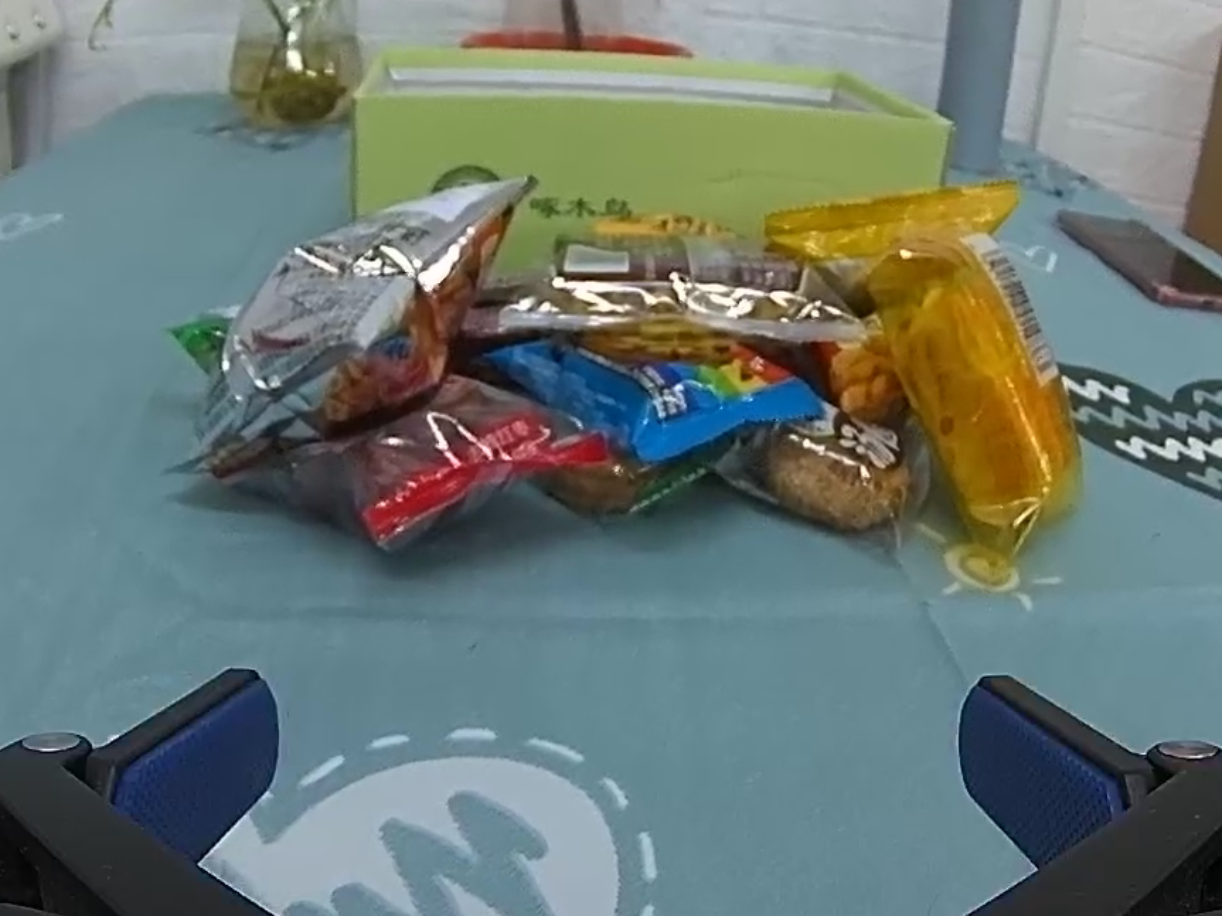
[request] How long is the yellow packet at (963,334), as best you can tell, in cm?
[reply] 9.6 cm
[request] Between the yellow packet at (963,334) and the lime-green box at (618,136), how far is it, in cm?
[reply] 20.8 cm
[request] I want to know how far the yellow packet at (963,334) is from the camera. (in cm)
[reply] 31.6 cm
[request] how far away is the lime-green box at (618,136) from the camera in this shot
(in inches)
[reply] 18.1 in
